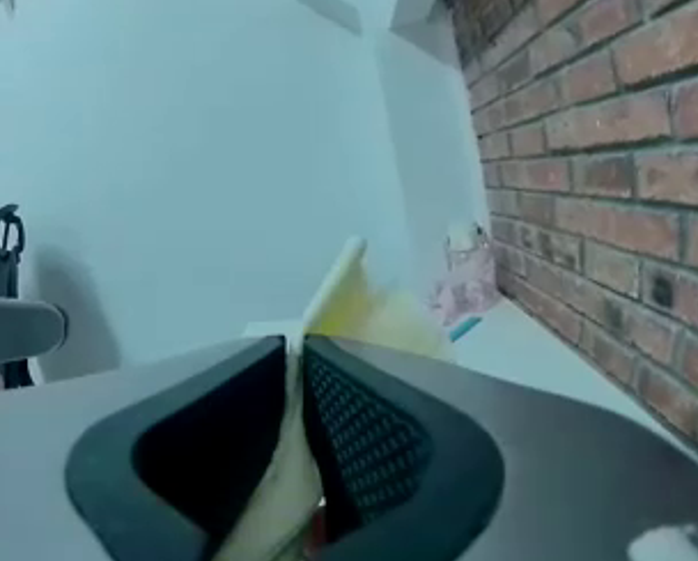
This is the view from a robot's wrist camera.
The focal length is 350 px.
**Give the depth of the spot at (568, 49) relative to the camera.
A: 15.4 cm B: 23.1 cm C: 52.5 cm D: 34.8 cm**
D

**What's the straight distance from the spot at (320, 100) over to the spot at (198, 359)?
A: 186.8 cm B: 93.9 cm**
B

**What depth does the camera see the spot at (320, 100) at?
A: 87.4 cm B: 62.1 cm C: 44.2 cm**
A

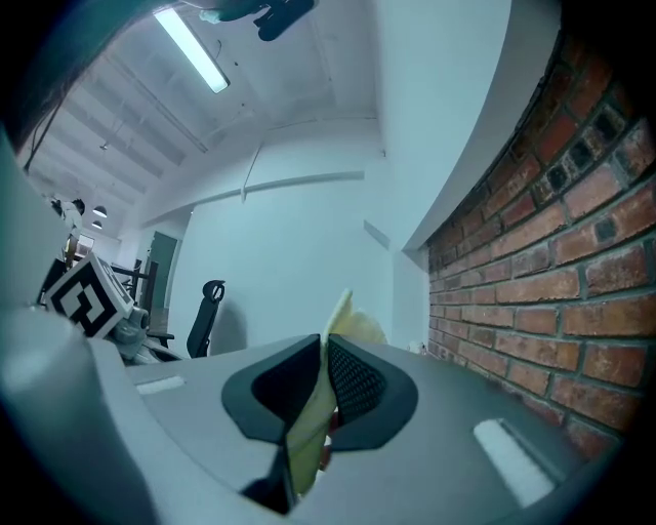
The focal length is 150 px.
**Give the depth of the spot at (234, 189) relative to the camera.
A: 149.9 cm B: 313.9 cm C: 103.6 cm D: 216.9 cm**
A

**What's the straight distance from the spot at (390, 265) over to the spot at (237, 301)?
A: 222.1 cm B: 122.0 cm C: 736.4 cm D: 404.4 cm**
B

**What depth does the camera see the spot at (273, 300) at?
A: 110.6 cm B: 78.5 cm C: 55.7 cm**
A

